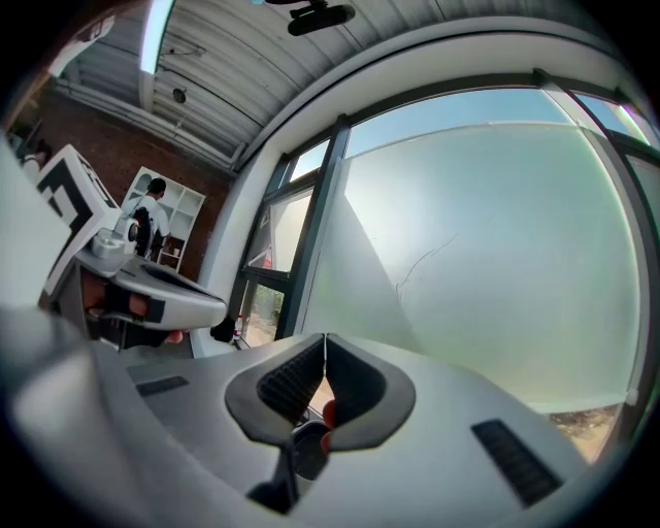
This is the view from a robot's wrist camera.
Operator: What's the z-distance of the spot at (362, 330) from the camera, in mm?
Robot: about 607 mm
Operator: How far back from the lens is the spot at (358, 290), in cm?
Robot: about 68.0 cm
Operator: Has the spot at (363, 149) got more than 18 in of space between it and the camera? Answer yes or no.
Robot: yes
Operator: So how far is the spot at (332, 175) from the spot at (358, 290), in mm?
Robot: about 782 mm
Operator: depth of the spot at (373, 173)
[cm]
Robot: about 82.6 cm
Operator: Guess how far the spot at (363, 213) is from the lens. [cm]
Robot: about 79.2 cm
